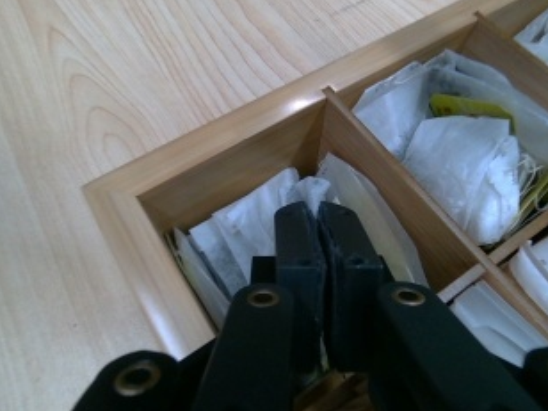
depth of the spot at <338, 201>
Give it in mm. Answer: 121
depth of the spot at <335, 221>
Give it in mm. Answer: 95
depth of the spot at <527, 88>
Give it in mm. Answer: 133
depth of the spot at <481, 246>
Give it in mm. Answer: 114
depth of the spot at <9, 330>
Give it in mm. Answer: 163
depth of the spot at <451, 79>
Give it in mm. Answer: 136
